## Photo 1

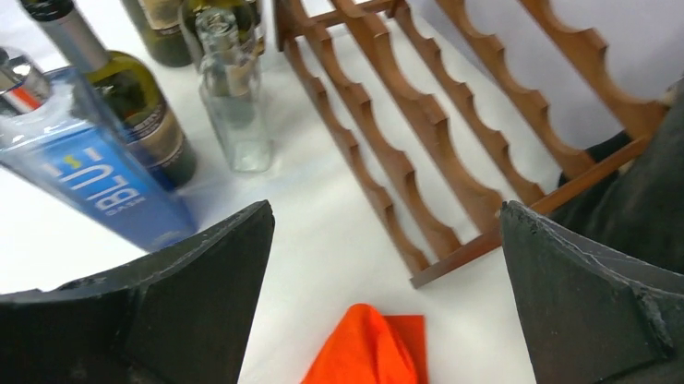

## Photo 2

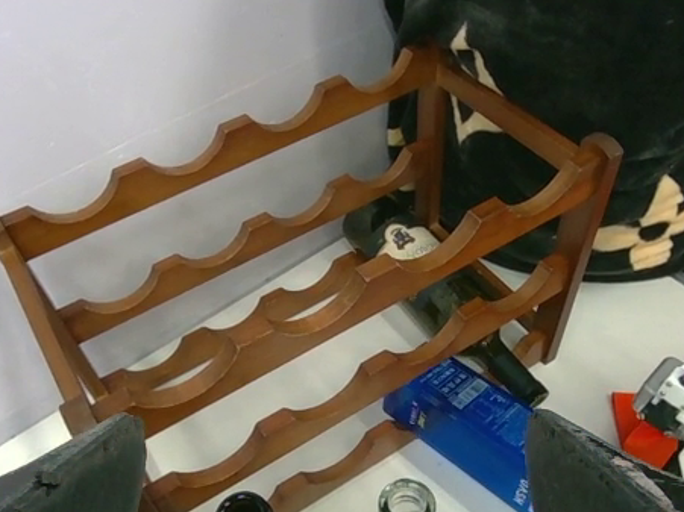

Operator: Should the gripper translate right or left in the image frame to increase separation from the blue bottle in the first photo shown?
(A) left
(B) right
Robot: B
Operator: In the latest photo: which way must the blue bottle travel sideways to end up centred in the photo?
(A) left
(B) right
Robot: A
